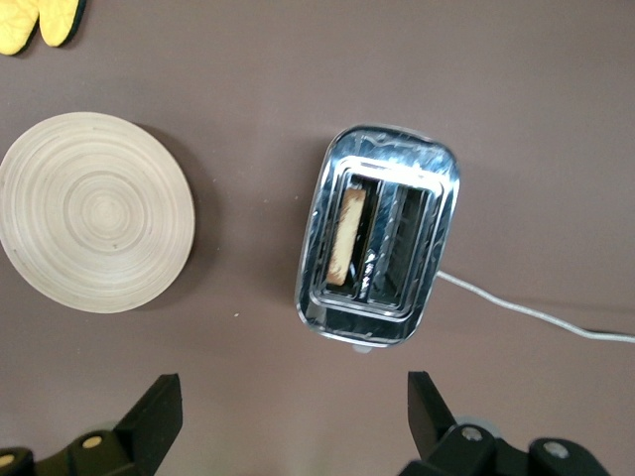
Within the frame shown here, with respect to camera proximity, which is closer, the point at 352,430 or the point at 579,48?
the point at 579,48

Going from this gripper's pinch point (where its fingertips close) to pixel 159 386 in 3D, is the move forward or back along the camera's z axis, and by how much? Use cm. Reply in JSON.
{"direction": "back", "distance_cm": 2.8}

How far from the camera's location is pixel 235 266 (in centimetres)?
62.1

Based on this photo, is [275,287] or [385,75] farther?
[275,287]

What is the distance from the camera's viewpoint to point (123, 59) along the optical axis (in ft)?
1.856

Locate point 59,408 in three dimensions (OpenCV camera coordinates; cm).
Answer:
(-46.0, 29.7, 67.0)

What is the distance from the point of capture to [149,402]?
126 millimetres

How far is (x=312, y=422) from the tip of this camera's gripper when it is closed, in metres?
0.568

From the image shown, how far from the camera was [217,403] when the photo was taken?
0.663 metres

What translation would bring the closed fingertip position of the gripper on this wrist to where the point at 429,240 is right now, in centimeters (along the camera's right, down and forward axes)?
(13.2, -5.9, 26.1)

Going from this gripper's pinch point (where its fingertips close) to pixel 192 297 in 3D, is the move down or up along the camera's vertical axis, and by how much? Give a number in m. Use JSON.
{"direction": "down", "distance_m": 0.037}

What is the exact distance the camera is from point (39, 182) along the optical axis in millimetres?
585

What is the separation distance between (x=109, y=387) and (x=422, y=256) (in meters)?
0.585

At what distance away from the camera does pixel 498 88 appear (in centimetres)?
56.6

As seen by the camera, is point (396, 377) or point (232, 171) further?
point (396, 377)

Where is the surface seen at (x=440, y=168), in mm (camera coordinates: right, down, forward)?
(127, -76, 405)

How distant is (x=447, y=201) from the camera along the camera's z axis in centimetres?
41.2

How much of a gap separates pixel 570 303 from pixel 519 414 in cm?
21.1

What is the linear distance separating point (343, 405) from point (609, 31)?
706 mm

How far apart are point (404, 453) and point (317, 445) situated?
0.154 meters

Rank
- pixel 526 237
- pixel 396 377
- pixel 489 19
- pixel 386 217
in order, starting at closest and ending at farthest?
pixel 386 217 → pixel 489 19 → pixel 526 237 → pixel 396 377

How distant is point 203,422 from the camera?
67.1 centimetres

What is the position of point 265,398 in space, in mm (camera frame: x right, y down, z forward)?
(-94, 274, 661)

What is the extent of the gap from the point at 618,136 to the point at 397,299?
0.445 m

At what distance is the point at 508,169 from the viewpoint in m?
0.587

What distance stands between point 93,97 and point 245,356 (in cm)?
47.3

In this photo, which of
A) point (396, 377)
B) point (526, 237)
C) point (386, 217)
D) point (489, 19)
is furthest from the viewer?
point (396, 377)
